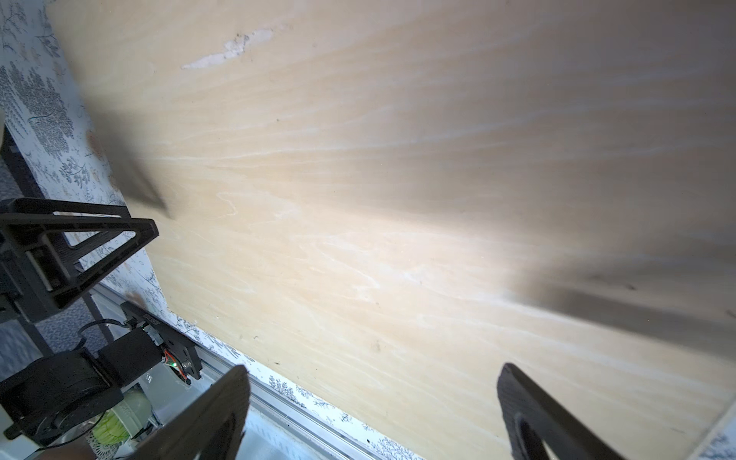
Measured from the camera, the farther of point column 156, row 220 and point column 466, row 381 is point column 156, row 220.
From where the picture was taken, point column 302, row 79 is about 12.7 cm away.
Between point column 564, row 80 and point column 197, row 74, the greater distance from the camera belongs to point column 197, row 74.
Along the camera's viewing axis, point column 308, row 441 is 29.5 cm out.
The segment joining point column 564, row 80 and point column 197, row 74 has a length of 19.2 cm.
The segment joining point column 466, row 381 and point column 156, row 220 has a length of 31.8 cm.
